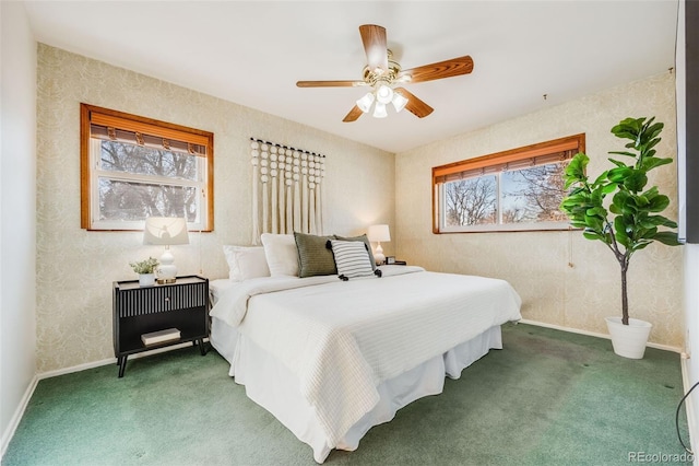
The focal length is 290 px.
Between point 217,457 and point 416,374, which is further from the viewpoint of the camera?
point 416,374

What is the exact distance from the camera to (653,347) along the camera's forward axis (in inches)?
103

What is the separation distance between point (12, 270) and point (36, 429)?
33.6 inches

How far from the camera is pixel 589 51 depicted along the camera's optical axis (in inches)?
89.4

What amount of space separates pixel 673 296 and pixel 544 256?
1.02 meters

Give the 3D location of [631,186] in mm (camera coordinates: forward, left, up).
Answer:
(2297, -2249, 370)

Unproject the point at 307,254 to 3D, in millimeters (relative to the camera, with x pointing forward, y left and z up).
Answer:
(2697, 393, -199)

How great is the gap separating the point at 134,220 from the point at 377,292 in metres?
2.23

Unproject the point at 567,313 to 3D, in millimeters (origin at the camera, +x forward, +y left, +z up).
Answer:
(3125, -2361, -870)

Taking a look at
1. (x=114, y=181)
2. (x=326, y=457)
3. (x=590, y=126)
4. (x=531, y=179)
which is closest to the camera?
(x=326, y=457)

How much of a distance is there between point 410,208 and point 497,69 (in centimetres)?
246

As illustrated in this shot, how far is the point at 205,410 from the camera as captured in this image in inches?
67.2

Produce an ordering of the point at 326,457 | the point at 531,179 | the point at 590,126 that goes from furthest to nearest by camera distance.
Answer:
the point at 531,179, the point at 590,126, the point at 326,457

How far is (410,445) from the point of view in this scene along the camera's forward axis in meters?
1.41

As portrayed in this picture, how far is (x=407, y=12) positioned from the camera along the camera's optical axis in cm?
185

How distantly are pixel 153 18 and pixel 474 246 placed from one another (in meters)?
3.93

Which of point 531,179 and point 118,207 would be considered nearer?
point 118,207

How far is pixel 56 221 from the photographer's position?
7.14 ft

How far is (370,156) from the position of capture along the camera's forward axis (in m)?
4.54

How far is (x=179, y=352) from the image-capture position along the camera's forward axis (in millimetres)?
2564

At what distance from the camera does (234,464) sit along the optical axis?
51.2 inches

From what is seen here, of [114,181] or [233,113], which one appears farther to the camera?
[233,113]

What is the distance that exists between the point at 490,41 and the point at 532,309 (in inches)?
112
